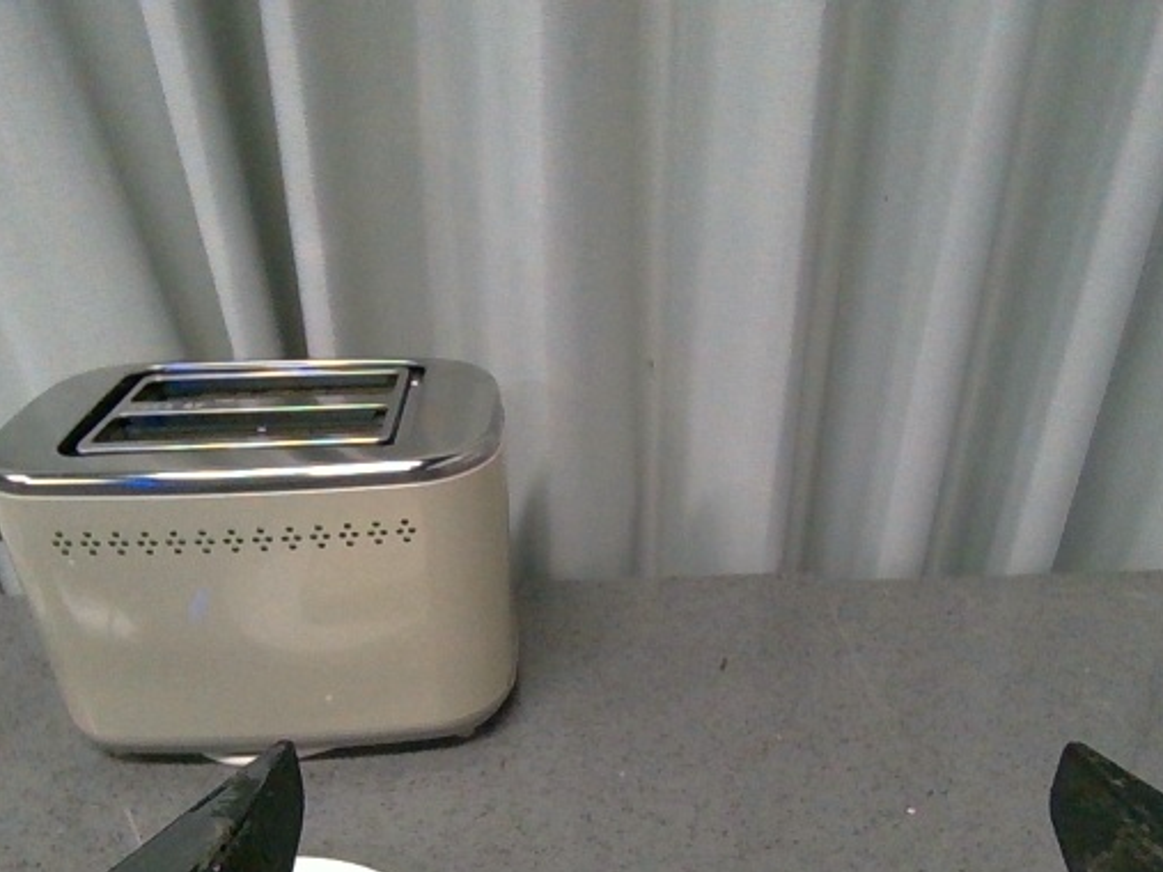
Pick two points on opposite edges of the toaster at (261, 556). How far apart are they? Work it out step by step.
True size ≈ 23.7 cm
Opposite edges: (17, 569), (507, 543)
Apparent size = sqrt((507 - 17)^2 + (569 - 543)^2) = 491 px
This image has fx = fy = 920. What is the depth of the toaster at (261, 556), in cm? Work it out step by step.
Depth = focal length * true size / apparent size = 920 * 23.7 / 491 = 44.4 cm
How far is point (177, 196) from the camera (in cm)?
56.1
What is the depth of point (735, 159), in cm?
55.1
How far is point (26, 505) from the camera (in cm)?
41.2
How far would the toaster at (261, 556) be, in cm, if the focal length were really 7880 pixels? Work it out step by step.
Depth = focal length * true size / apparent size = 7880 * 23.7 / 491 = 380.4 cm
